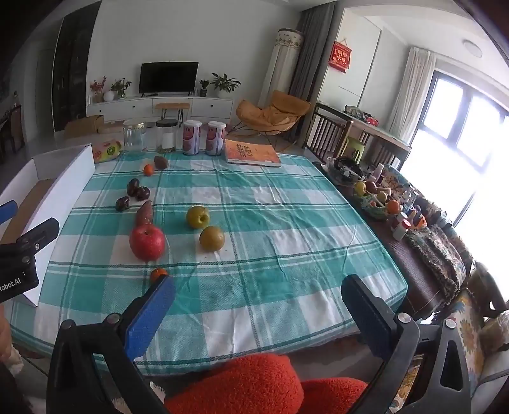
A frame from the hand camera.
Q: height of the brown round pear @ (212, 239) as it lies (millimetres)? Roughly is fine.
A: 33
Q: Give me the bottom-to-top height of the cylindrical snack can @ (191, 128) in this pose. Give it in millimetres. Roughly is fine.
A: 116
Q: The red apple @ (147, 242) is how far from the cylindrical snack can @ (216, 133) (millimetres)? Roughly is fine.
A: 484
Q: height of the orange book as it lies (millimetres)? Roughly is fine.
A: 33
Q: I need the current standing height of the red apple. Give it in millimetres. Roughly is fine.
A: 53
